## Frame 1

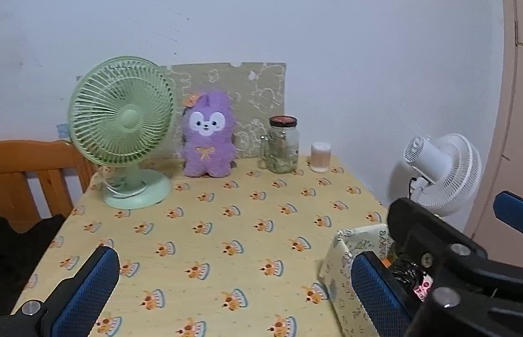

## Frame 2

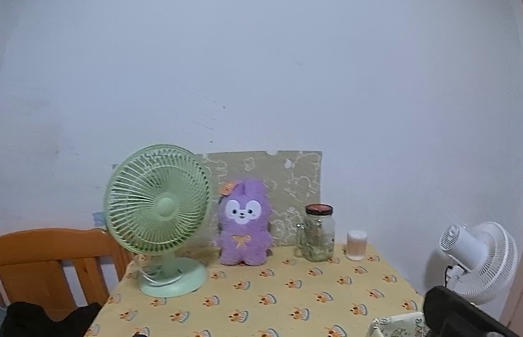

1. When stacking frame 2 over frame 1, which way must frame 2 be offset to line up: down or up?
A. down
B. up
B
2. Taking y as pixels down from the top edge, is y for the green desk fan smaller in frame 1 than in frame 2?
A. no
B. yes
B
